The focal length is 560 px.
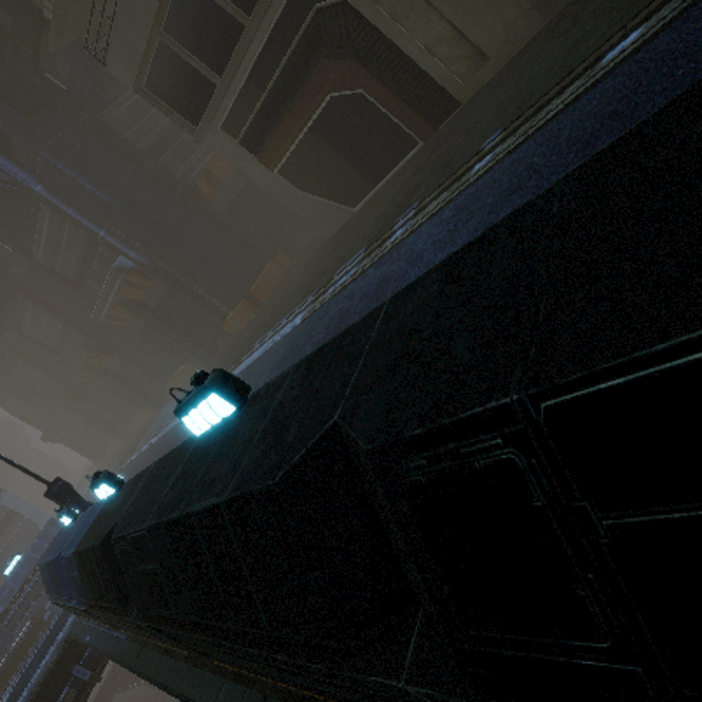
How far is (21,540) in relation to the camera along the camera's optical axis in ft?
172

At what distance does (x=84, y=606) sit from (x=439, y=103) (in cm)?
1511

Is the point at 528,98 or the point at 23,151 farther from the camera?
the point at 23,151

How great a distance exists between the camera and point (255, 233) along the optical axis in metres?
28.1

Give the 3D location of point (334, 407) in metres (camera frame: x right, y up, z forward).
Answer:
(-0.09, -0.29, 3.08)

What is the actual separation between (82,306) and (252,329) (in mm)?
16008

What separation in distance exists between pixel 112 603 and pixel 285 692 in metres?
3.78

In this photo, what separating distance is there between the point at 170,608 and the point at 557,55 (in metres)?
11.5

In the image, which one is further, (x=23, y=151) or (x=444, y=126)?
(x=23, y=151)

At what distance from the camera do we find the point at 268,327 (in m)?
21.2

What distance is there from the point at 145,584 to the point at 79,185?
927 inches

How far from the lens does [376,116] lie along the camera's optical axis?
16.9 m

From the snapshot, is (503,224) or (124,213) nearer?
(503,224)

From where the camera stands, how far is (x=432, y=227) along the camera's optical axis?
11075mm

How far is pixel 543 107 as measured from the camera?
32.3 feet

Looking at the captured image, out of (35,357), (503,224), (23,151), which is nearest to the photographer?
(503,224)

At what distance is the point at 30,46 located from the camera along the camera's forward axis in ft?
77.0

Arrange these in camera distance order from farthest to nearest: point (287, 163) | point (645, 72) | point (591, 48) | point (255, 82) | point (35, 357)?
1. point (35, 357)
2. point (287, 163)
3. point (255, 82)
4. point (591, 48)
5. point (645, 72)

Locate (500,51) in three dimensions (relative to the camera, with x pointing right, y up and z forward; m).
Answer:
(3.89, 7.87, 14.09)

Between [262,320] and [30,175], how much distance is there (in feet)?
45.3

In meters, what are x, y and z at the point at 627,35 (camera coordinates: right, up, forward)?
(4.35, 5.00, 8.51)

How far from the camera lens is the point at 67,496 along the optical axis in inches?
646

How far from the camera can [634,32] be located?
27.4ft
